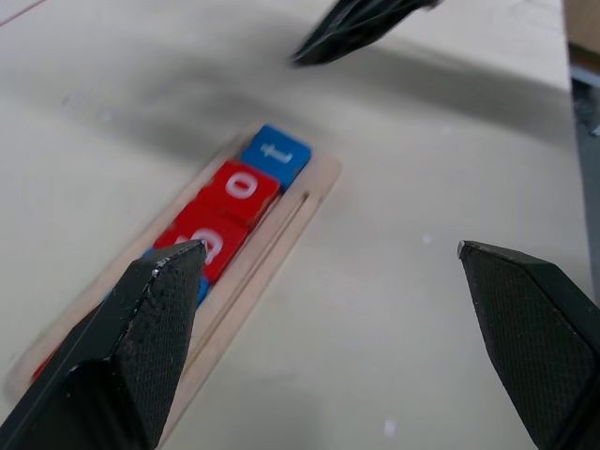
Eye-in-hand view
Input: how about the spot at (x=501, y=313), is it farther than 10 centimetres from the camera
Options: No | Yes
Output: No
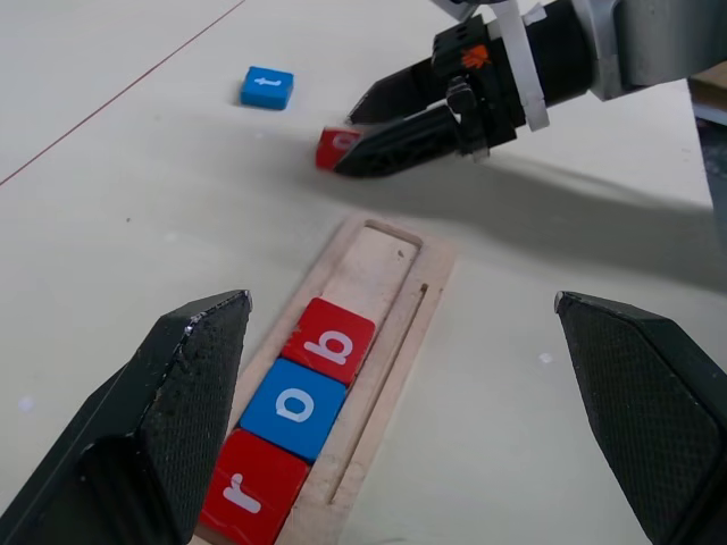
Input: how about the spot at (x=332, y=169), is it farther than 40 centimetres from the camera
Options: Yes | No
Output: No
